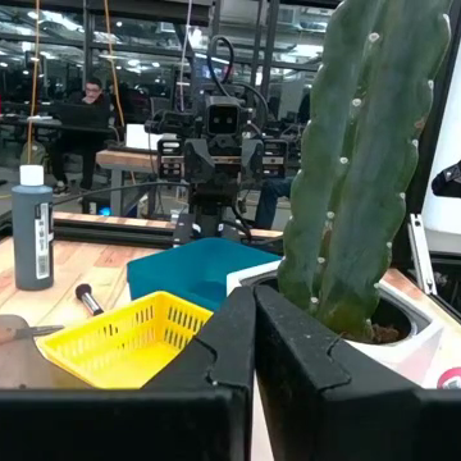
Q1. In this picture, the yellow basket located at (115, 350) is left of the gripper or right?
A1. left

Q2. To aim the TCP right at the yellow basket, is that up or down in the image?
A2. down

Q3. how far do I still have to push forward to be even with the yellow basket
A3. approx. 250 mm

